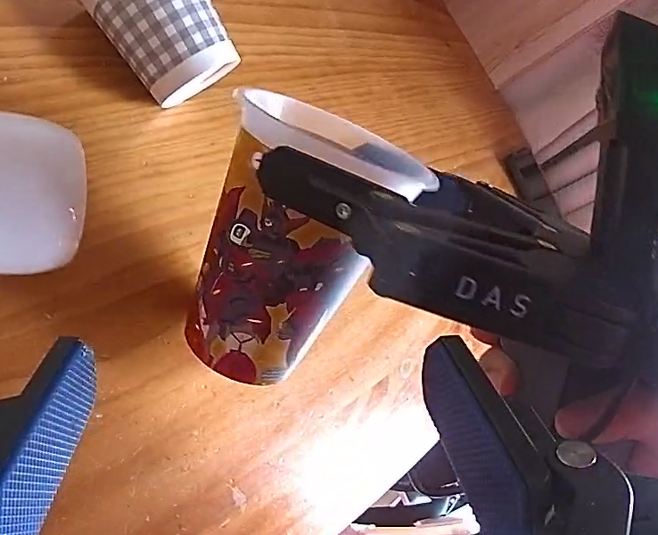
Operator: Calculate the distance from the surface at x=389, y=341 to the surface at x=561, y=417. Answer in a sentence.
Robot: It's about 20.9 cm.
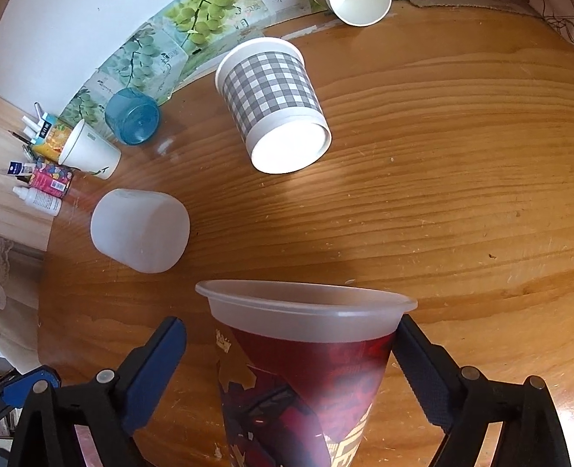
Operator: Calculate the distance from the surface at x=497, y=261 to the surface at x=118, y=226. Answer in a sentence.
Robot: It's about 26.0 cm.
